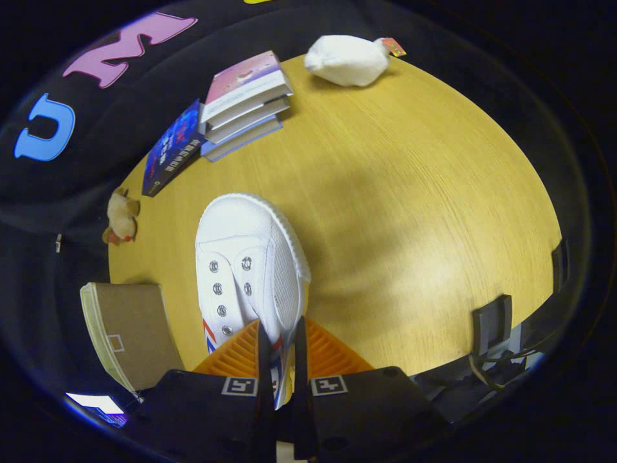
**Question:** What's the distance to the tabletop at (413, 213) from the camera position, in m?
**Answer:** 0.221

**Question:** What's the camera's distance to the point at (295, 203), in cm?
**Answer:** 28.0

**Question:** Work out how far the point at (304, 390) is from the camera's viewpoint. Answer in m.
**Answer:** 0.060

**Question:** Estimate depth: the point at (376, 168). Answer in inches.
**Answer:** 9.7

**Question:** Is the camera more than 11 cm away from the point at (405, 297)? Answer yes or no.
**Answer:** Yes.

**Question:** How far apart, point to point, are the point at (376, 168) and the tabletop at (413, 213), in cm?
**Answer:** 7.8

